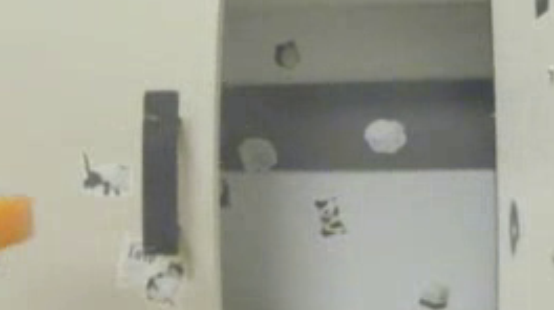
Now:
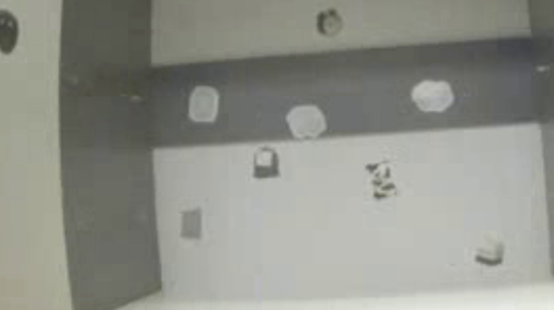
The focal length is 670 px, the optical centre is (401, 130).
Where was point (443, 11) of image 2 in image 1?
[401, 48]
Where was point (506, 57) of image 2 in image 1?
[461, 100]
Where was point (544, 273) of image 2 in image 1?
out of view
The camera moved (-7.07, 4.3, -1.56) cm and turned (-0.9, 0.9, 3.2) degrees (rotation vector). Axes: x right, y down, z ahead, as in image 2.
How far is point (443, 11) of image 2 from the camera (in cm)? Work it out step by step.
Same point in image 1: (401, 48)
Lens distortion: too large to triangulate
Estimated depth ≈ 81.6 cm
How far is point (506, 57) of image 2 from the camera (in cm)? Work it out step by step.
Same point in image 1: (461, 100)
Lens distortion: too large to triangulate
Estimated depth ≈ 81.0 cm
